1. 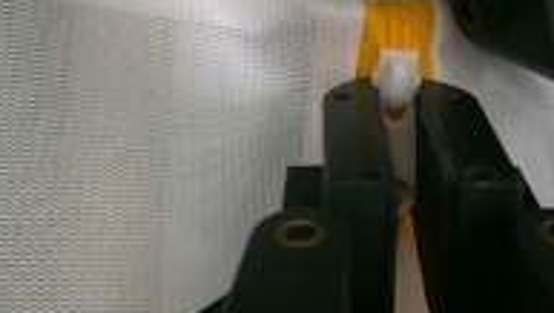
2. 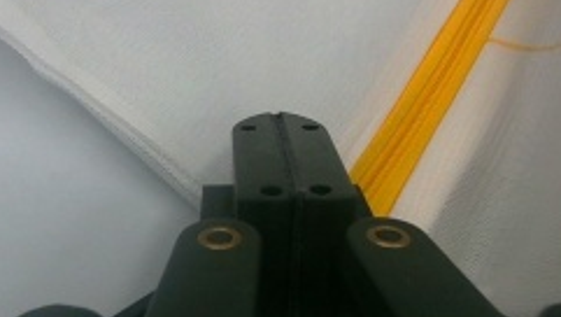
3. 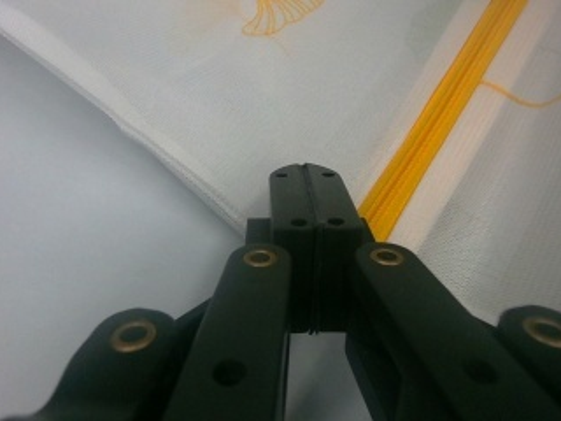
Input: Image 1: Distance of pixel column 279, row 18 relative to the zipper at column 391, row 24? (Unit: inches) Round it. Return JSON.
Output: {"value_in": 1}
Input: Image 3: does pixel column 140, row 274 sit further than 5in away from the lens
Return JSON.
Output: {"value": false}
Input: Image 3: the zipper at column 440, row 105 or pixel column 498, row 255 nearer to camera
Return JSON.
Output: {"value": "pixel column 498, row 255"}
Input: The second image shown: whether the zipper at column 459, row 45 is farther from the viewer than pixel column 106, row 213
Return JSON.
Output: {"value": true}
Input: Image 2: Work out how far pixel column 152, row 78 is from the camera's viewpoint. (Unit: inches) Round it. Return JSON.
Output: {"value_in": 5}
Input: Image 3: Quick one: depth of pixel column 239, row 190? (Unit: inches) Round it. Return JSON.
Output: {"value_in": 4}
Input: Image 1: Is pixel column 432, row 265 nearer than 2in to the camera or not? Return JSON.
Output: {"value": false}
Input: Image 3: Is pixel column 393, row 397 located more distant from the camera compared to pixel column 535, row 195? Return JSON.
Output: {"value": false}
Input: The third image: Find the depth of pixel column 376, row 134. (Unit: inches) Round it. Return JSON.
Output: {"value_in": 5}
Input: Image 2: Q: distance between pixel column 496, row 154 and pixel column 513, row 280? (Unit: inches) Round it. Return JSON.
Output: {"value_in": 1}
